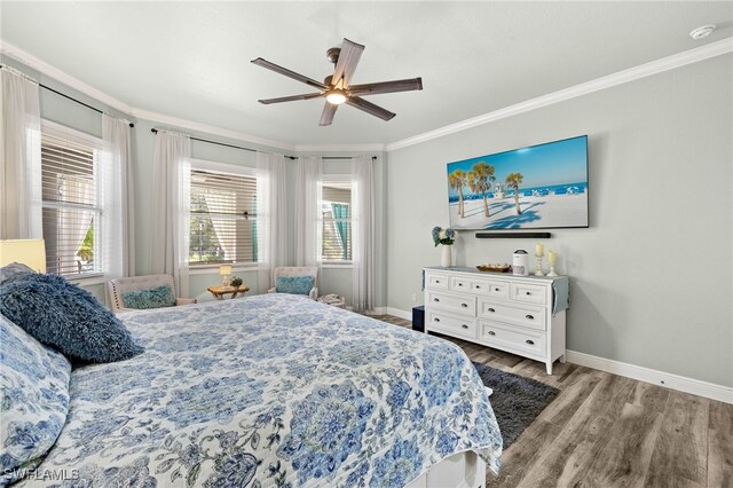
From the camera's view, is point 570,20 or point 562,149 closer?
point 570,20

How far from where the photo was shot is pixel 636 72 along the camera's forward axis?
2793 millimetres

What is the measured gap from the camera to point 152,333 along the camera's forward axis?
1.77m

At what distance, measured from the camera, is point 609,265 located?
2.99m

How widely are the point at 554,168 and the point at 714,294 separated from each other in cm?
162

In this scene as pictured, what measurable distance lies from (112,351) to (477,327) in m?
3.21

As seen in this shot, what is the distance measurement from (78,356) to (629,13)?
374 cm

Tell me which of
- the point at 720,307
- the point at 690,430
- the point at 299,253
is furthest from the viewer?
the point at 299,253

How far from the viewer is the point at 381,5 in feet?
6.75

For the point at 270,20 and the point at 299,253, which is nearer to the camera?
the point at 270,20

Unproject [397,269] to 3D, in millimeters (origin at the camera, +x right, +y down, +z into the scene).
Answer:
(510, 417, 5039)

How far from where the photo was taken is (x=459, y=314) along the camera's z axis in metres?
3.66

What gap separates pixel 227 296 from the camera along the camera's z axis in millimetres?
4234

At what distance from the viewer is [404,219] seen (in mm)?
4930

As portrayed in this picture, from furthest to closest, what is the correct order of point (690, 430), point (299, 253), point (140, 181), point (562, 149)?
point (299, 253), point (140, 181), point (562, 149), point (690, 430)

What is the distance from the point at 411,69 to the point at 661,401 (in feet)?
11.2

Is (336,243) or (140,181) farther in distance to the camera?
(336,243)

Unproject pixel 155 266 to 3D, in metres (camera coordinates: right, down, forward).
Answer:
(-2.59, 0.27, 3.81)

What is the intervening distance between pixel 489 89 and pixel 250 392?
3.42 meters

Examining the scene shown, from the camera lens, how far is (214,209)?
443 cm

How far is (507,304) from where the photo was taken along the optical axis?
3.23m

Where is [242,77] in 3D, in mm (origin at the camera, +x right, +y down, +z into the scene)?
(-1174, -1575, 2941)

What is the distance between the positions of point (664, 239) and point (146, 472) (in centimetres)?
372
